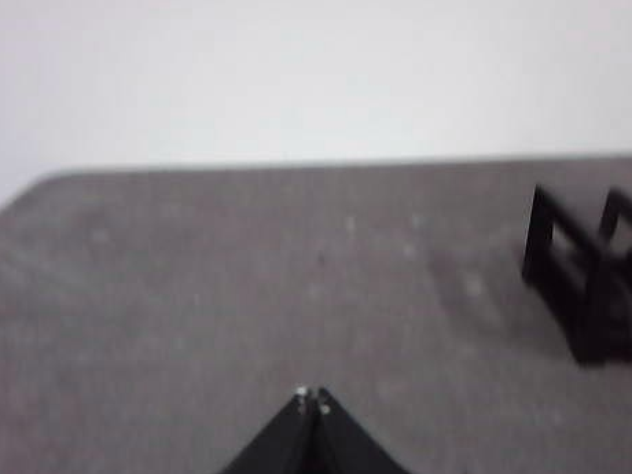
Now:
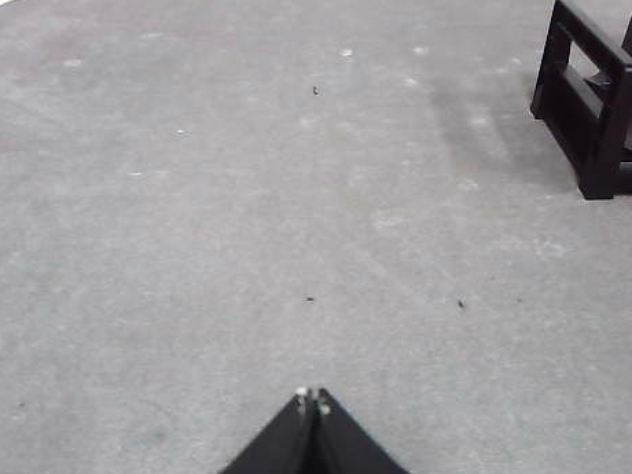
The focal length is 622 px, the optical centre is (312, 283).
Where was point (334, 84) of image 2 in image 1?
[339, 253]
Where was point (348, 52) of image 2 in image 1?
[351, 223]
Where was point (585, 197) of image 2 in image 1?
[579, 363]
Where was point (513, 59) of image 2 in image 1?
[503, 229]
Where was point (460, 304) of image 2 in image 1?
out of view
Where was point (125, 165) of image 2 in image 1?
[145, 333]
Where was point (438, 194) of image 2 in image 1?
[439, 360]
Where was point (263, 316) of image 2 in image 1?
out of view
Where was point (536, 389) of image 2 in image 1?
out of view
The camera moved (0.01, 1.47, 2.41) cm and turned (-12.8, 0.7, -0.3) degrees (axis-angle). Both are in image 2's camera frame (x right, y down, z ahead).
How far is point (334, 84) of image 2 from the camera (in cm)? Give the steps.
In image 1: (339, 253)
Lens distortion: small
Corrected for the turn = (339, 253) rotated by (12.8, -0.7, 0.3) degrees = (333, 110)
Disparity in y = 110 − 84 = 26 px
Pixels from centre = 110 − 283 = -173 px
Depth = (focal length × move down − pixels from centre × move ahead) / disparity = (622 × 1.47 − (-173) × 2.41) / 26 = (914.34 − (-416.93)) / 26 = 1331.27 / 26 = 51.2 cm
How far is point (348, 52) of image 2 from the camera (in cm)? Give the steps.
In image 1: (351, 223)
Lens distortion: small
Corrected for the turn = (351, 223) rotated by (12.8, -0.7, 0.3) degrees = (346, 77)
Disparity in y = 77 − 52 = 25 px
Pixels from centre = 77 − 283 = -206 px
Depth = (focal length × move down − pixels from centre × move ahead) / disparity = (622 × 1.47 − (-206) × 2.41) / 25 = (914.34 − (-496.46)) / 25 = 1410.8 / 25 = 56.4 cm
